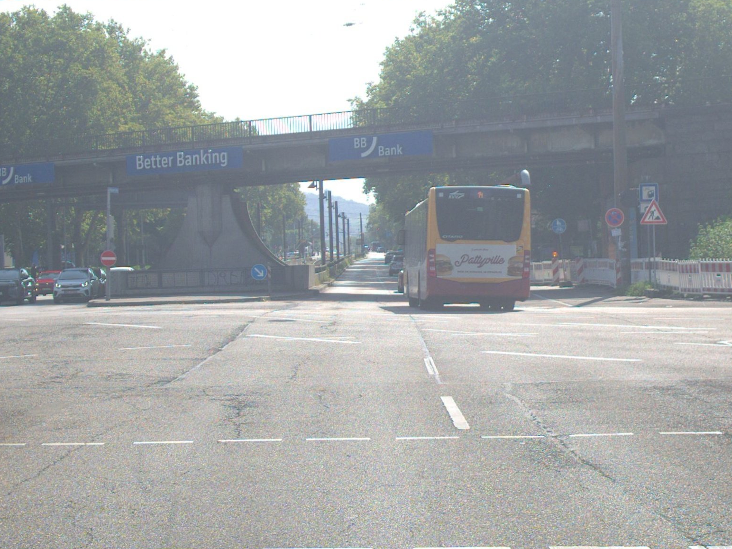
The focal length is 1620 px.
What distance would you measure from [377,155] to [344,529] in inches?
2219

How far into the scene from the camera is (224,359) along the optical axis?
22826 mm

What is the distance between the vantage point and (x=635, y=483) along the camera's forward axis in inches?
418

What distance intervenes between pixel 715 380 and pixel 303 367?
218 inches

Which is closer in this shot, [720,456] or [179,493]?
[179,493]

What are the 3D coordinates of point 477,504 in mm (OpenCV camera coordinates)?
(670, 1374, 9773)

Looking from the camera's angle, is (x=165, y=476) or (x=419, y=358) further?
(x=419, y=358)

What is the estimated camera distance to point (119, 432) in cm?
1423

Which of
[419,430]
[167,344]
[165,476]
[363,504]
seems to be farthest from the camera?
[167,344]

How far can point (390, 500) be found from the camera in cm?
989

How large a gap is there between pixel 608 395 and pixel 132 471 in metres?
6.88

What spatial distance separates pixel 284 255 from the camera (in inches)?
2979

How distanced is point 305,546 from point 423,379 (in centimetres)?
1125

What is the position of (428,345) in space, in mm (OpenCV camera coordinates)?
(975, 1099, 25160)

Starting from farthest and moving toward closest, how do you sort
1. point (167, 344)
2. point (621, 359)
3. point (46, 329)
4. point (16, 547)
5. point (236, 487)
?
1. point (46, 329)
2. point (167, 344)
3. point (621, 359)
4. point (236, 487)
5. point (16, 547)

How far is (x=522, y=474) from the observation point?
1107 centimetres

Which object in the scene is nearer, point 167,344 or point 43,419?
point 43,419

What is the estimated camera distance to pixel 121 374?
812 inches

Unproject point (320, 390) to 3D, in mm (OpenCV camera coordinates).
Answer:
(-510, 1280, 18040)

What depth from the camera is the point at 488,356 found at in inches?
905

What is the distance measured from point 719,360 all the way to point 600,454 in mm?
9966

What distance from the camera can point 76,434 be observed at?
14051 mm

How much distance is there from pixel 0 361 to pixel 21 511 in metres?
13.8
